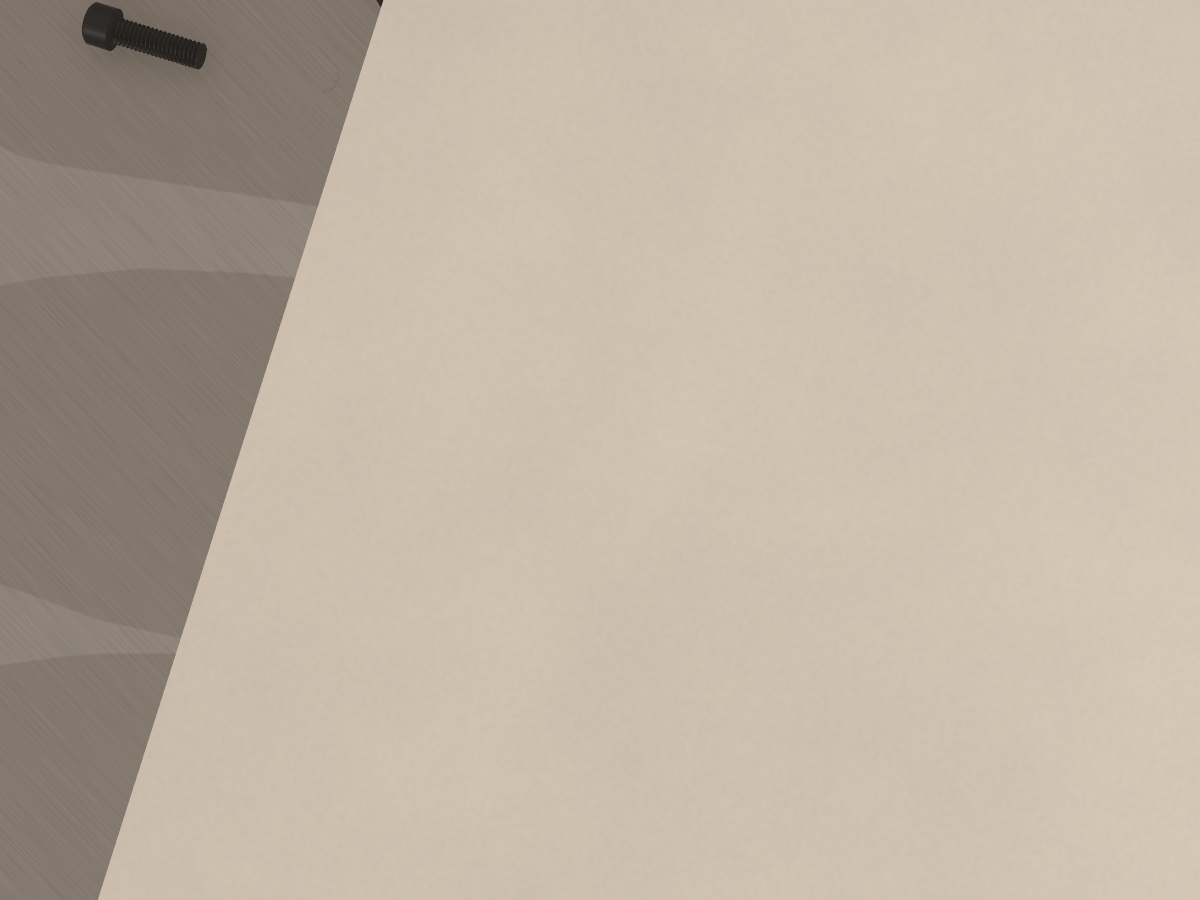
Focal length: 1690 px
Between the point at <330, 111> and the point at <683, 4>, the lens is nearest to the point at <683, 4>.
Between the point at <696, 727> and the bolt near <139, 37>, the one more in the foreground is the point at <696, 727>.
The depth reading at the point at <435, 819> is 7.6in.
